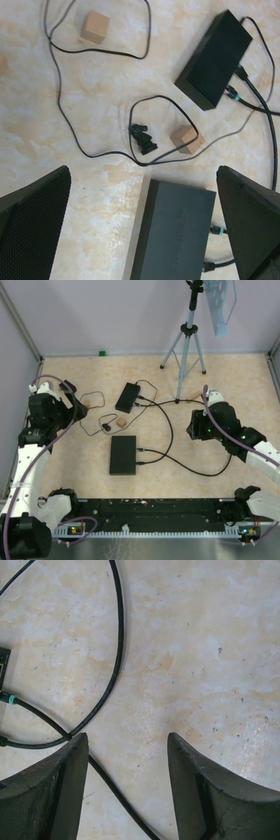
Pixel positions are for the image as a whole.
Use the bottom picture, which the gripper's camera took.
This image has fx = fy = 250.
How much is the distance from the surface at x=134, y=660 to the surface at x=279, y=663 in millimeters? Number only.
150
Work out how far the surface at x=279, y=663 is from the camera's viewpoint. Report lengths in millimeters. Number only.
254
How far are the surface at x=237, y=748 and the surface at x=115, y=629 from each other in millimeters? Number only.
187
